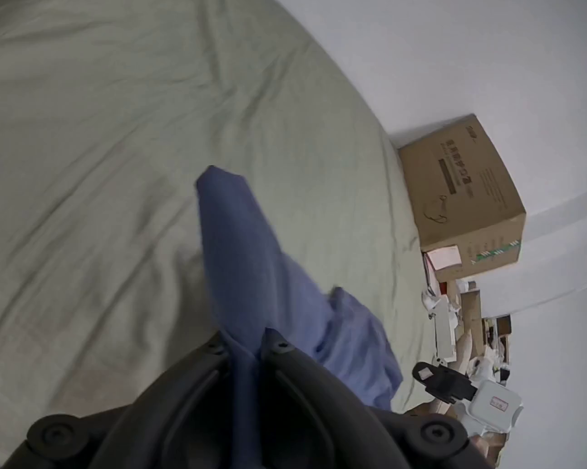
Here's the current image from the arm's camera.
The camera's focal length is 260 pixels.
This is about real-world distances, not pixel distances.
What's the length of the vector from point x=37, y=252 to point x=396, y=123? 1397 millimeters.
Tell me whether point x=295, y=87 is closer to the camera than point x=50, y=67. No.
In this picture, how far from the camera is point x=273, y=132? 349 millimeters.
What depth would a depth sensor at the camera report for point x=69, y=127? 130 millimeters.
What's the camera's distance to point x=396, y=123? 1180 millimeters.
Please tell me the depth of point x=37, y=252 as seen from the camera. 102 millimeters.
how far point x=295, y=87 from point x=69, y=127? 435 millimeters.
